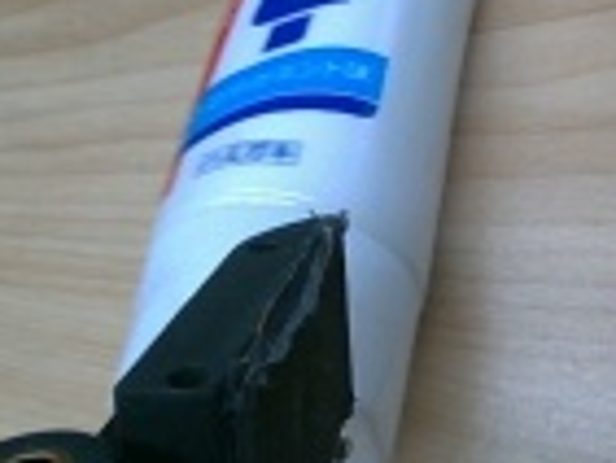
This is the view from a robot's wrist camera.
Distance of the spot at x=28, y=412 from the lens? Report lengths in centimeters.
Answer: Approx. 17.6 centimeters.
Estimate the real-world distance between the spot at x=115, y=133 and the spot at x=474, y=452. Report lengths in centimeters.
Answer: Approx. 10.9 centimeters.
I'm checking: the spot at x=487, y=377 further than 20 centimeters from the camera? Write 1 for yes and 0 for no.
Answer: 0
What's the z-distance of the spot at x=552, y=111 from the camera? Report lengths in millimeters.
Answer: Approx. 171 millimeters.
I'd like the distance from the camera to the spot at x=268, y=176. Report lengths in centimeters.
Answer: Approx. 13.1 centimeters.
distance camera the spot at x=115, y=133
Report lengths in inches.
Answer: Approx. 8.3 inches.
